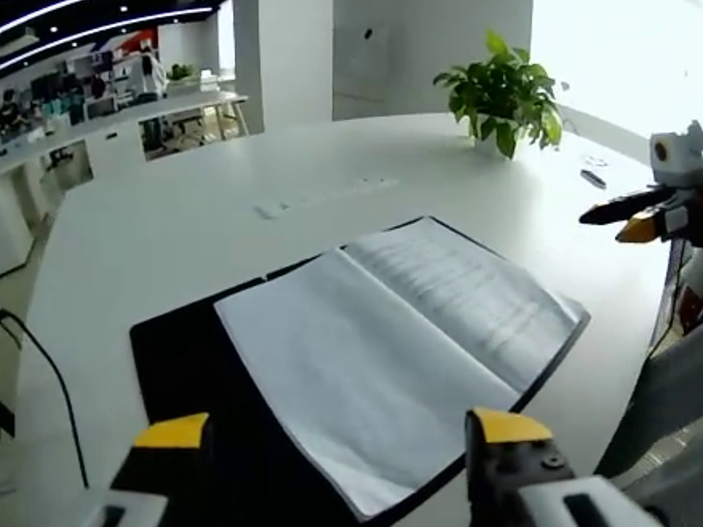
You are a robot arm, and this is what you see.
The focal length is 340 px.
**Taking depth into account, what's the distance between pixel column 216, row 51 and pixel column 577, row 160? Use a full sentence.**
Measured point to point, pixel column 216, row 51 and pixel column 577, row 160 are 6922 millimeters apart.

**What is the depth value of pixel column 216, row 51? Use a full sentence.**
The camera's distance to pixel column 216, row 51 comes out to 5474 millimeters.

**What's nearer the camera in this picture, pixel column 452, row 2 or pixel column 79, row 408? Use a full sentence.**
Of the two, pixel column 452, row 2 and pixel column 79, row 408, the one nearest the camera is pixel column 79, row 408.

**How far from the camera would you say pixel column 160, row 109 is? Use a full sentence.**
Seen from the camera, pixel column 160, row 109 lies at a depth of 2036 millimeters.

